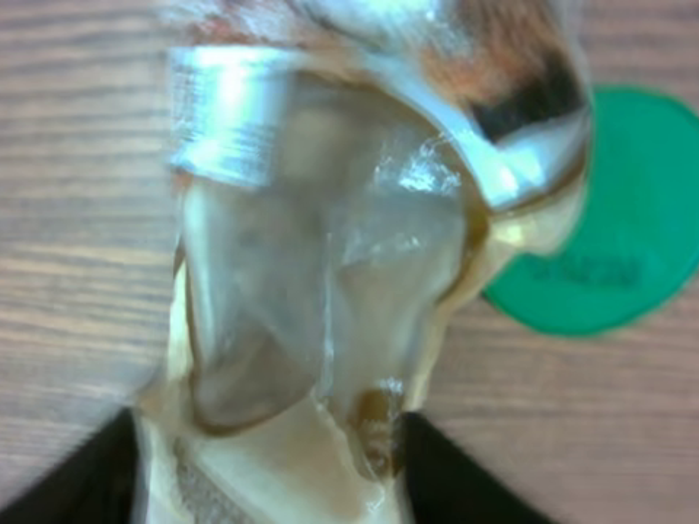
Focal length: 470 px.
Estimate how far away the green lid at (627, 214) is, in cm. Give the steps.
True size ~ 6.3 cm
Opposite edges: (562, 334), (686, 107)
Apparent size = sqrt((686 - 562)**2 + (334 - 107)**2) = 259 px
Distance from the camera = focal length * true size / apparent size = 470 * 6.3 / 259 = 11.4 cm
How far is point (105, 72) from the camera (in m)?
0.18
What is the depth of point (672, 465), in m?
0.24
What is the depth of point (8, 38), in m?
0.18
